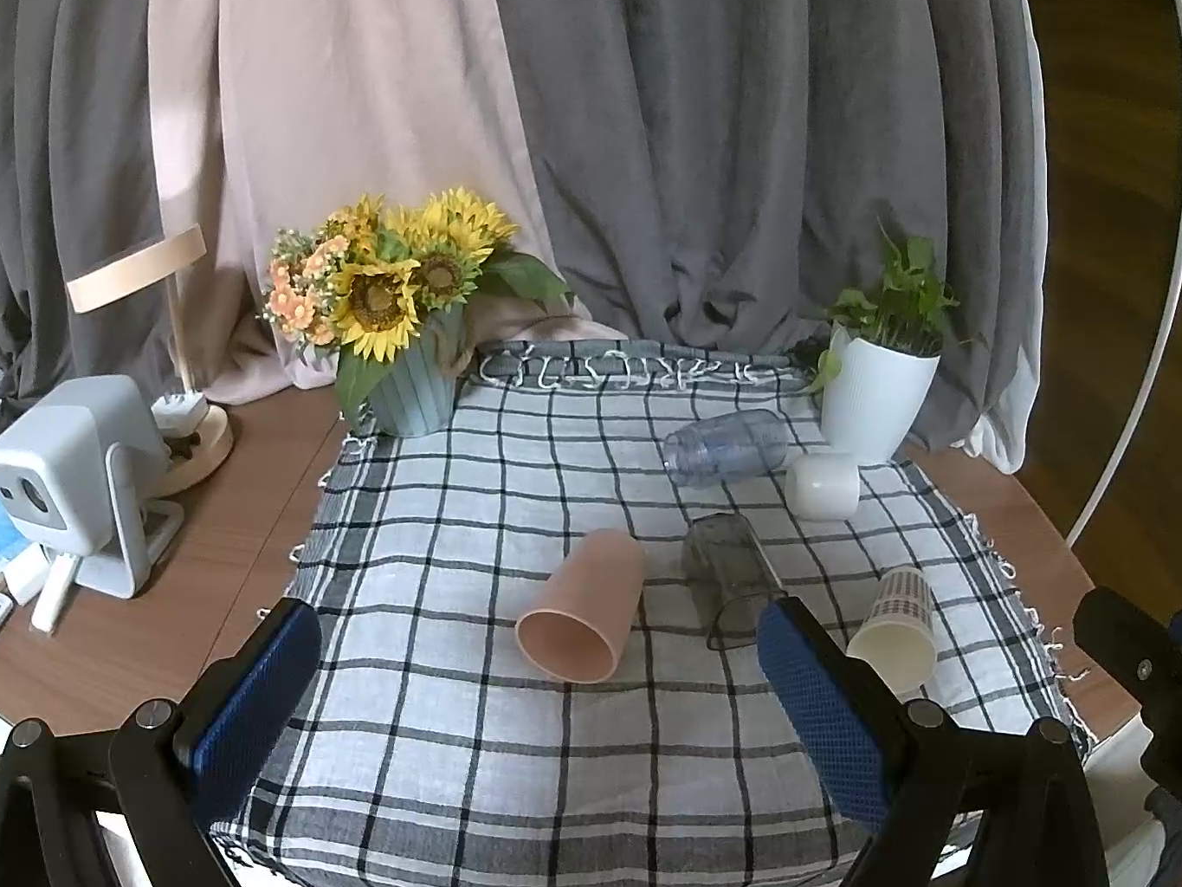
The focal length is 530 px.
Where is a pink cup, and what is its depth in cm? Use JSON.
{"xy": [584, 612], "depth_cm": 33.1}
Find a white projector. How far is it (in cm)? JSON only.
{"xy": [82, 482], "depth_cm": 33.4}
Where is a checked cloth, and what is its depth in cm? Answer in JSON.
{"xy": [511, 764], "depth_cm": 30.7}
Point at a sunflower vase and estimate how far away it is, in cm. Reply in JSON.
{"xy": [411, 383], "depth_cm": 57.2}
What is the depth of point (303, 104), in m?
0.48
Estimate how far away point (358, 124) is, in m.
0.52
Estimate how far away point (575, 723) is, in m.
0.33
